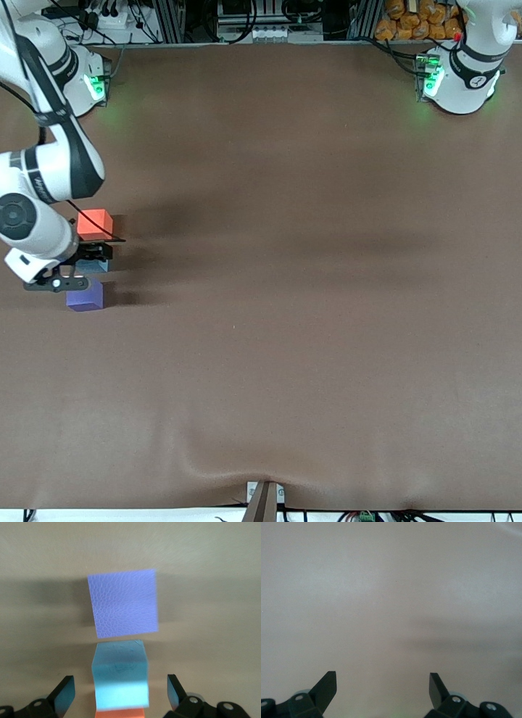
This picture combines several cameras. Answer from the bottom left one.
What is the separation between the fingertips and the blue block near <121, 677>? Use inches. 0.4
